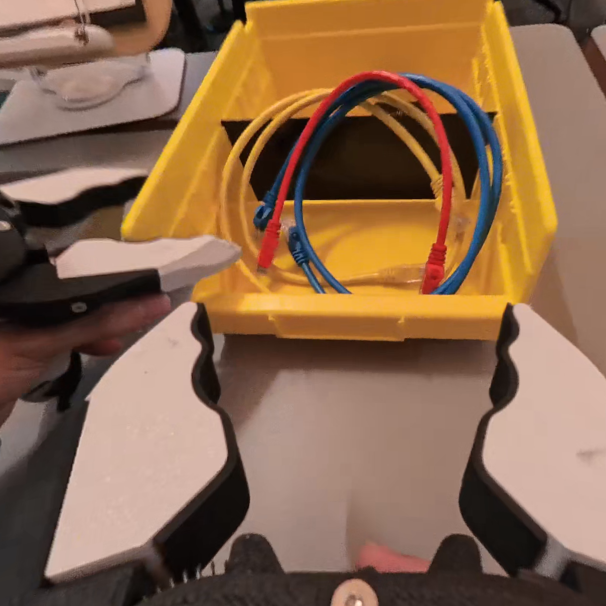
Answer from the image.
Operator: Pick the nearer of the yellow plastic bin located at (x=357, y=317) and the flat black box located at (x=363, y=166).
Robot: yellow plastic bin
Operator: What depth would a depth sensor at the camera report for pixel (x=544, y=179) (cm)? Leave out the unit.
Robot: 18.7
Operator: What is the depth value of the desk located at (x=603, y=312) (cm)? Leave out the unit.
Robot: 24.7
Operator: Is the separation between pixel (x=550, y=421) and the camera under 3.4 cm? (Y/N)
Robot: N
Operator: distance from camera to pixel (x=12, y=472) (cm)? Leave out the unit.
Robot: 27.2
